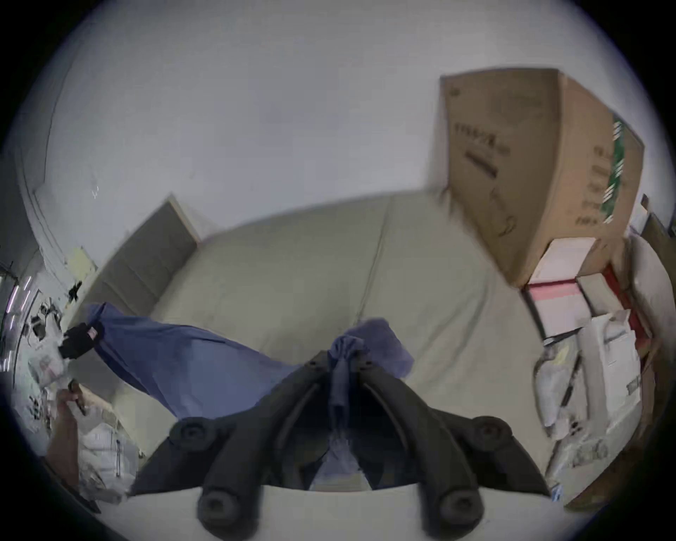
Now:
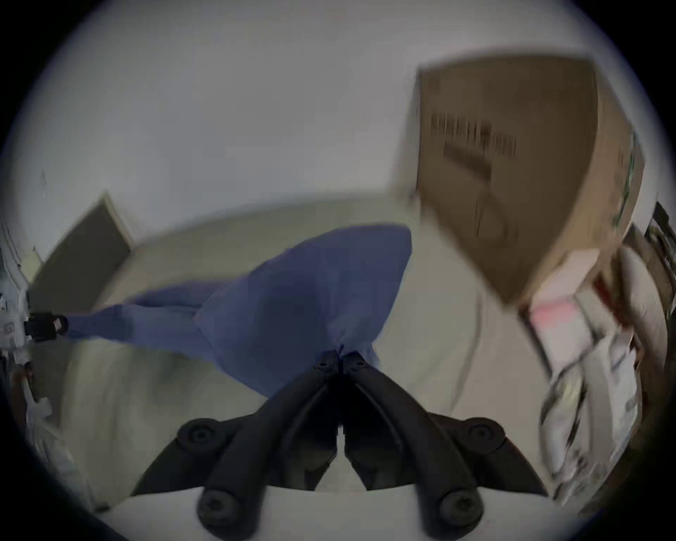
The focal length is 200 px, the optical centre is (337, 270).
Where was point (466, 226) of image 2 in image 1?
[483, 218]
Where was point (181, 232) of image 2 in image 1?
[251, 226]
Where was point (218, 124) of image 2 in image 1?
[278, 137]
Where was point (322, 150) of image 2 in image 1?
[368, 157]
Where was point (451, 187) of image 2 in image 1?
[472, 186]
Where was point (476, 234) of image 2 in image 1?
[489, 224]
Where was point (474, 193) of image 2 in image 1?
[487, 192]
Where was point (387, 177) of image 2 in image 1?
[423, 177]
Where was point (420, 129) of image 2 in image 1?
[447, 135]
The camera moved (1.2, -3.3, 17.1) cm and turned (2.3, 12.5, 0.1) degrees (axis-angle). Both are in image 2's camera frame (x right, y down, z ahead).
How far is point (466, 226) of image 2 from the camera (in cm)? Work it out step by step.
In image 1: (483, 218)
Lens distortion: too large to triangulate
Estimated depth: about 42.7 cm
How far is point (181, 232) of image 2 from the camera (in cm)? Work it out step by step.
In image 1: (251, 226)
Lens distortion: too large to triangulate
Estimated depth: about 64.3 cm
